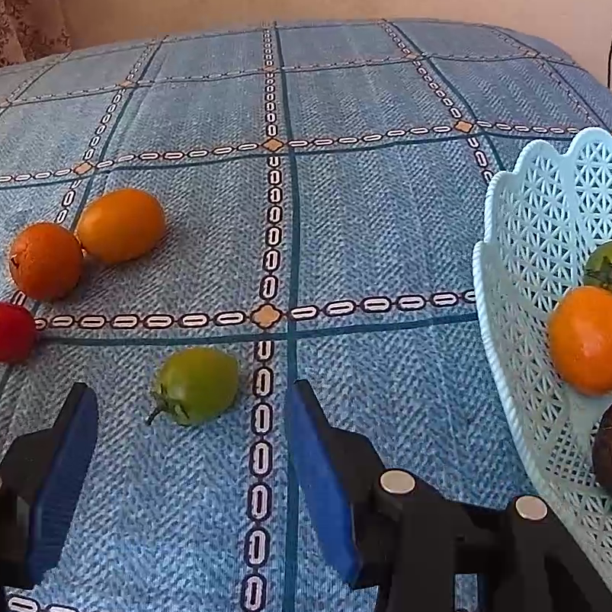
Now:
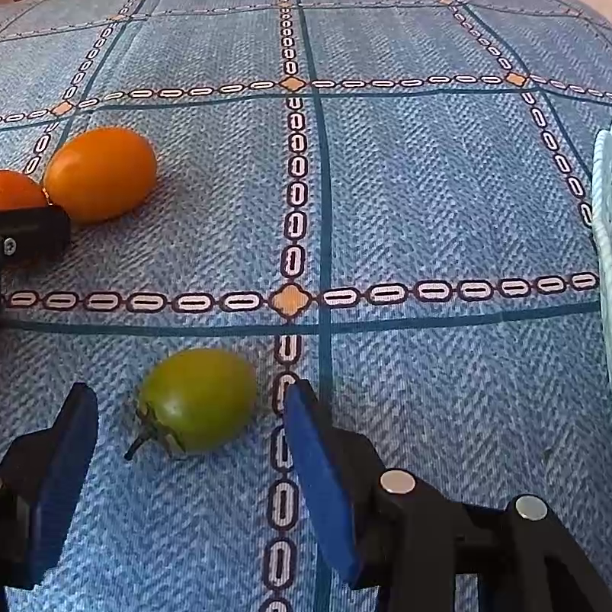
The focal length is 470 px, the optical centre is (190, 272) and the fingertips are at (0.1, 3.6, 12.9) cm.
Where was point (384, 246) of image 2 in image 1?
[339, 273]
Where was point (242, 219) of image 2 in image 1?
[231, 257]
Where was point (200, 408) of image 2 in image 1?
[198, 386]
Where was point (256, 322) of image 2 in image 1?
[240, 332]
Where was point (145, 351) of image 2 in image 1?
[159, 356]
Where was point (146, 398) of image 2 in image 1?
[160, 383]
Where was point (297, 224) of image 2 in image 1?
[273, 259]
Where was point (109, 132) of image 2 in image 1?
[124, 190]
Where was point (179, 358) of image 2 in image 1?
[183, 359]
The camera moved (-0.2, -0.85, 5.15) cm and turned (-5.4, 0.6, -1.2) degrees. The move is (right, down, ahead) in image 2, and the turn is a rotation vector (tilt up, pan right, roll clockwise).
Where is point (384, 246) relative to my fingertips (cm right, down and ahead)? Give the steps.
Same point in image 1: (339, 273)
Lens distortion: too large to triangulate
Depth ≈ 15.1 cm
Right of the camera ≈ 6.6 cm
Down from the camera ≈ -0.9 cm
Offset = (right, down, depth) − fingertips = (6.6, -0.9, 15.1) − (0.1, 3.6, 12.9) = (6.5, -4.5, 2.2) cm
Between the fingers? no
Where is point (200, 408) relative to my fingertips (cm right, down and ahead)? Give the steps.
Same point in image 1: (198, 386)
Lens distortion: small
With the camera's turn undone = (198, 386) rotated by (5.4, -0.6, 1.2) degrees = (191, 340)
Shift in y = 340 − 408 = -68 px
Pixels from centre = 340 − 272 = 68 px
Depth = (focal length × move down − pixels from centre × move ahead) / shift = (470 × (-0.85) − 68 × 5.15) / (-68) = (-399.5 − 350.2) / (-68) = -749.7 / (-68) = 11.0 cm
Right of the camera = (x − centre x) × depth / focal length = (200 − 190) × 11.0 / 470 = 0.2 cm
Down from the camera = (y − centre y) × depth / focal length = (408 − 272) × 11.0 / 470 = 3.2 cm
Offset = (right, down, depth) − fingertips = (0.2, 3.2, 11.0) − (0.1, 3.6, 12.9) = (0.1, -0.4, -1.9) cm
Between the fingers? yes
